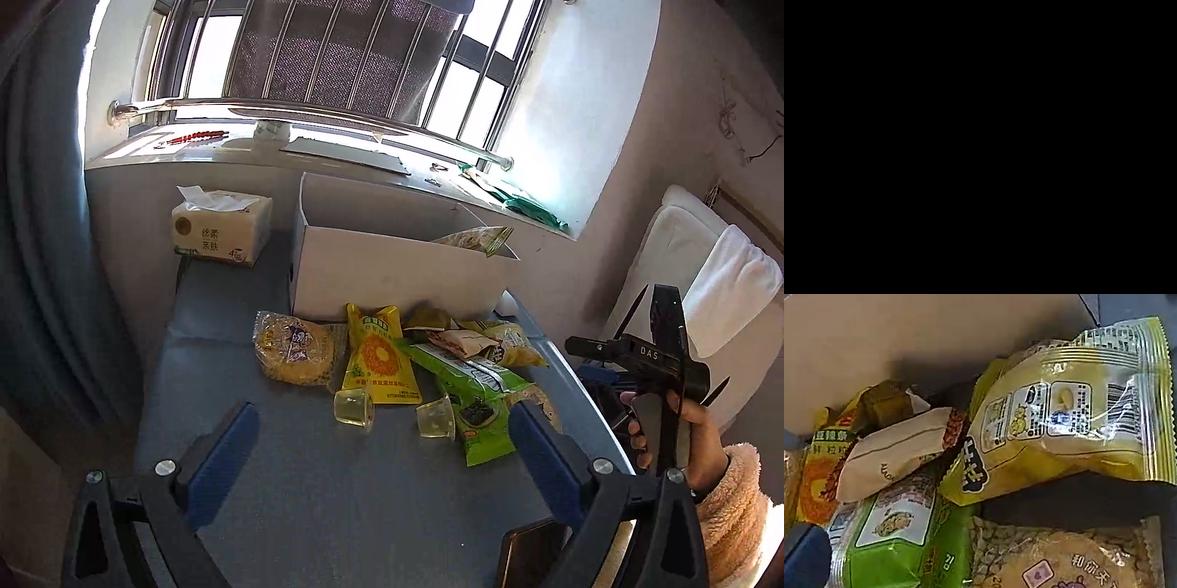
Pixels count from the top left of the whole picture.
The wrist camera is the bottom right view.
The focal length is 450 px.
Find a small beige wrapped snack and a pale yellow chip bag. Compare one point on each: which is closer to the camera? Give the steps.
Small beige wrapped snack: pixel (896, 452), depth ≈ 21.4 cm
Pale yellow chip bag: pixel (1071, 412), depth ≈ 18.0 cm
Comparison: 18.0 < 21.4
Answer: pale yellow chip bag
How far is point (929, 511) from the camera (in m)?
0.202
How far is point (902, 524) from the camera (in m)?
0.188
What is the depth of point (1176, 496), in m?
0.182
